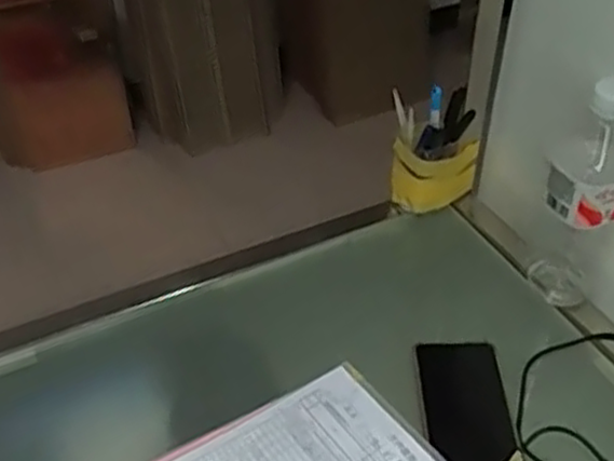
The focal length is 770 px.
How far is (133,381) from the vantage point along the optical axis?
2.487 feet

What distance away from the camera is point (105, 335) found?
2.465ft

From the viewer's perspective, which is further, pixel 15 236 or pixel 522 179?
pixel 15 236

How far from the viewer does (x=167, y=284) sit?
2.601ft

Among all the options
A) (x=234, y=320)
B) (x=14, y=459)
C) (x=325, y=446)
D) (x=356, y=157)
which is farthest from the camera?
(x=356, y=157)

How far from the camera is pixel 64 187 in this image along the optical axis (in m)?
2.229

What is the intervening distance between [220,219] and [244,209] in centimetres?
7.6

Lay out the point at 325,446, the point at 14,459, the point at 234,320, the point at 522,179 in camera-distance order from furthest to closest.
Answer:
the point at 522,179
the point at 234,320
the point at 14,459
the point at 325,446

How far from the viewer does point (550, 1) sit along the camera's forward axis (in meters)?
0.763

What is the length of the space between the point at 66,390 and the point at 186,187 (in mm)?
1523

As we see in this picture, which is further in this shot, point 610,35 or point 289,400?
point 610,35

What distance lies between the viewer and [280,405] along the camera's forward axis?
67.7 cm

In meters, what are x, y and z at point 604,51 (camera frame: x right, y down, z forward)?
(0.302, -0.182, 0.784)

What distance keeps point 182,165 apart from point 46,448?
1.545m

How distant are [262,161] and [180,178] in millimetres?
245

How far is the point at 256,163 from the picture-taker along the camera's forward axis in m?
2.194

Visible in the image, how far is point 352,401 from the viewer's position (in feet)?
2.199

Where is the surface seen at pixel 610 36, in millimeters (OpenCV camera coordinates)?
(304, -195, 773)

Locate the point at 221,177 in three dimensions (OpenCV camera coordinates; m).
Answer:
(-0.246, -0.152, 2.218)

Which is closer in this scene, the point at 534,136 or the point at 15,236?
the point at 534,136

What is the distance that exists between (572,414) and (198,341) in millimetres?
391

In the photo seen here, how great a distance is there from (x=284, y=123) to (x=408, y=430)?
166.1 cm

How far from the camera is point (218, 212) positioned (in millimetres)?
2250
